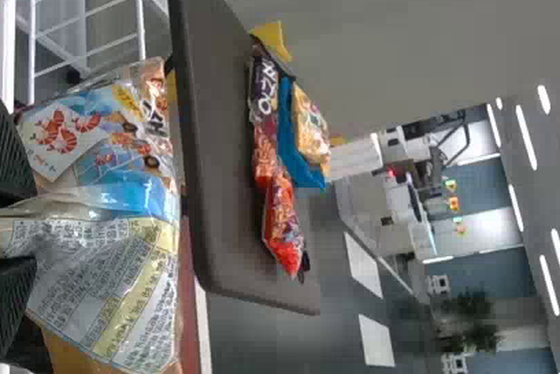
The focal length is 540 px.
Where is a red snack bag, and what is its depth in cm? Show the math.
Pixel: (282, 234)
Endpoints: (271, 181), (291, 277)
Apparent span = sqrt((291 - 271)**2 + (277 - 181)**2) = 98 px
Actual span ~ 23.0 cm
Depth = focal length * actual span / apparent span = 540 * 23.0 / 98 = 126.7 cm
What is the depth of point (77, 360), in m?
0.184
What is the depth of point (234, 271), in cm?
105.2
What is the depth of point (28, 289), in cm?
16.6
